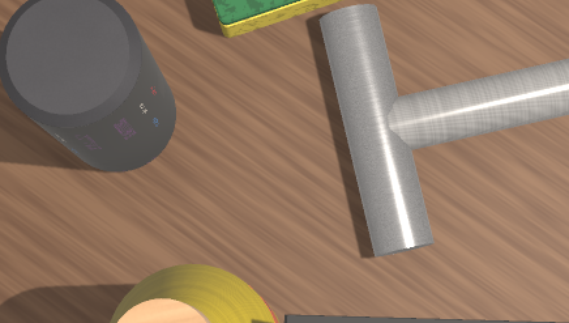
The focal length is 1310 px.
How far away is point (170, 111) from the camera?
1.893 ft

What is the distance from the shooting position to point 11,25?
0.48 m

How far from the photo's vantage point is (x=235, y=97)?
0.61 metres

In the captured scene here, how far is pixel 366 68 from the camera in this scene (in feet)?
1.91

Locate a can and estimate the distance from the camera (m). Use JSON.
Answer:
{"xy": [88, 77], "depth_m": 0.473}

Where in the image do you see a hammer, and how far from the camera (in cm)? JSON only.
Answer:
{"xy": [523, 97], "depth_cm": 57.9}

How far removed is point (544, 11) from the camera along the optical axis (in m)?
0.61

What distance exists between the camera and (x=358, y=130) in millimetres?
580

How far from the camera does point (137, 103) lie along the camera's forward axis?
497 mm
